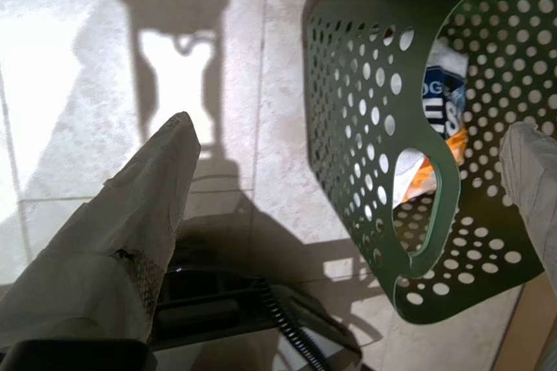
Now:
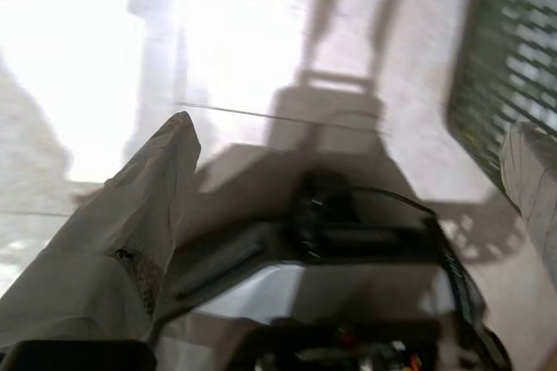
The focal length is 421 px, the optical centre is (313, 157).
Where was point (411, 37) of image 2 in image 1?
[247, 97]
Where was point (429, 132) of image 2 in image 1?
[295, 180]
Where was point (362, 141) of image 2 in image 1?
[226, 202]
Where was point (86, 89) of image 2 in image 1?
out of view
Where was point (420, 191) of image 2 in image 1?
[302, 236]
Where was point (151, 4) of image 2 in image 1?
out of view
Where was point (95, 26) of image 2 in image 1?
out of view
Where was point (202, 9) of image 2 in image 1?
[17, 113]
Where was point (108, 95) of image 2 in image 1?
out of view
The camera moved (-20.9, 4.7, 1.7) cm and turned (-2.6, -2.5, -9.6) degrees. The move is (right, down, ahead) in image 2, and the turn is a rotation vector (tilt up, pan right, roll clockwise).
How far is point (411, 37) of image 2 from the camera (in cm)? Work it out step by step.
Match in image 1: (247, 97)
Lens distortion: small
Without the rotation = (247, 97) rotated by (2.6, 2.5, 9.6) degrees = (278, 69)
Disparity in x = 278 - 411 = -133 px
Pixels from centre = 278 - 313 = -35 px
Depth = (focal length · move right - pixels from centre · move ahead) / disparity = (421 · (-20.9) - (-35) · 1.7) / (-133) = (-8798.9 - (-59.5)) / (-133) = -8739.4 / (-133) = 65.7 cm
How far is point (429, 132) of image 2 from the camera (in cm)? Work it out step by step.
Match in image 1: (295, 180)
Lens distortion: small
Without the rotation = (295, 180) rotated by (2.6, 2.5, 9.6) degrees = (311, 159)
Disparity in x = 311 - 429 = -118 px
Pixels from centre = 311 - 313 = -2 px
Depth = (focal length · move right - pixels from centre · move ahead) / disparity = (421 · (-20.9) - (-2) · 1.7) / (-118) = (-8798.9 - (-3.4)) / (-118) = -8795.5 / (-118) = 74.5 cm
